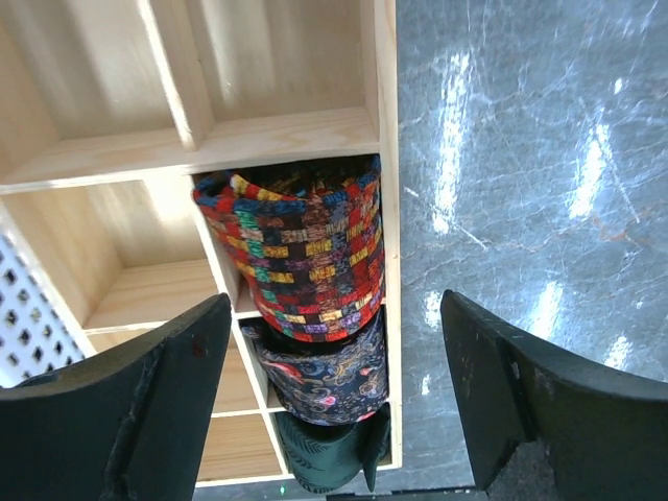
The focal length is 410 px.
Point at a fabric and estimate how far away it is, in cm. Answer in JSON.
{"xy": [297, 224], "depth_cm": 13.3}
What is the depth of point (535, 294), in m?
0.27
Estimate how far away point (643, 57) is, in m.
0.19
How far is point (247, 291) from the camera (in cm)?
19.8
